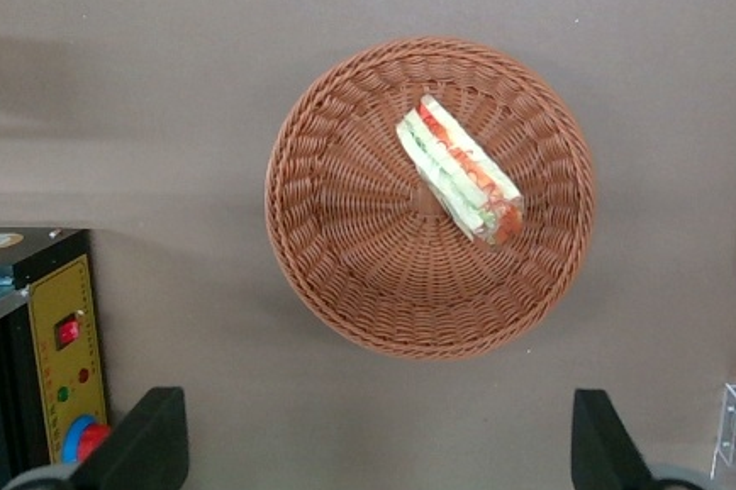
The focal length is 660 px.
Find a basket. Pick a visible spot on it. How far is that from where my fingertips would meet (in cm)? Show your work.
Where the fingertips would meet: pixel (384, 399), depth ≈ 16.3 cm
Basket: pixel (333, 265), depth ≈ 63.4 cm
Forward = object depth - fingertip depth = 63.4 - 16.3 = 47.1 cm
Right of the fingertips ≈ -8.5 cm
Down from the fingertips ≈ 2.2 cm
Total distance = √(forward² + right² + down²) = √(47.1² + (-8.5)² + 2.2²) = 47.9 cm
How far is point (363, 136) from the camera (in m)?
0.619
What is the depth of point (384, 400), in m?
0.677
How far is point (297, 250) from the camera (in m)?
0.607
